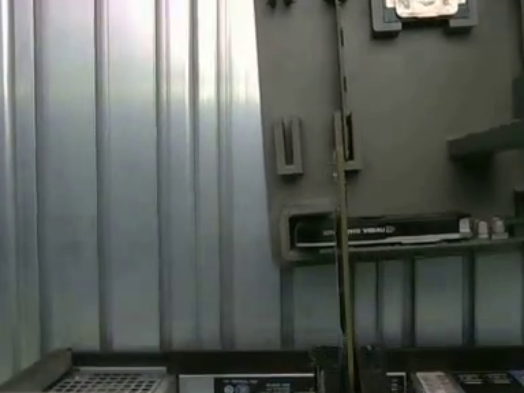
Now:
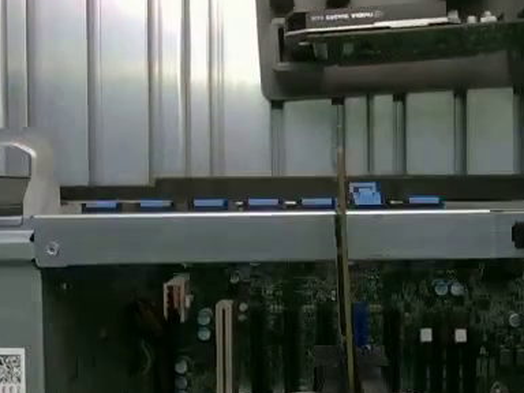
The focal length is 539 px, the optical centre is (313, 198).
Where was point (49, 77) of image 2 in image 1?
[60, 245]
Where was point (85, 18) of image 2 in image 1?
[95, 186]
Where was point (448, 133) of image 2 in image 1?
[456, 297]
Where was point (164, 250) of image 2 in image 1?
out of view
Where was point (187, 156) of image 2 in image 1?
[198, 323]
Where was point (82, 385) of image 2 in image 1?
out of view
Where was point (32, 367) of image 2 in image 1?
out of view
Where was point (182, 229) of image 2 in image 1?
out of view
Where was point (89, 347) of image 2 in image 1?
out of view
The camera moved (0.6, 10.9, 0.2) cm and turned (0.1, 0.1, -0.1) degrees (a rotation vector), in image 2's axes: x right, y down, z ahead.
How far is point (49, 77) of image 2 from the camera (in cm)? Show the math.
Same point in image 1: (60, 245)
Lens distortion: small
Without the rotation = (60, 245) rotated by (-0.1, -0.1, 0.1) degrees = (59, 246)
Parallax in y = 246 - 77 = 169 px
Pixels from centre = 246 - 198 = 48 px
Depth = (focal length · move down - pixels from centre · move ahead) / parallax = (539 · 10.9 - 48 · 0.2) / 169 = (5875.1 - 9.6) / 169 = 5865.5 / 169 = 34.7 cm
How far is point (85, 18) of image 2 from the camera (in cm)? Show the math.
Same point in image 1: (95, 186)
Lens distortion: small
Without the rotation = (95, 186) rotated by (-0.1, -0.1, 0.1) degrees = (94, 187)
Parallax in y = 187 - 18 = 169 px
Pixels from centre = 187 - 198 = -11 px
Depth = (focal length · move down - pixels from centre · move ahead) / parallax = (539 · 10.9 - (-11) · 0.2) / 169 = (5875.1 - (-2.2)) / 169 = 5877.3 / 169 = 34.8 cm
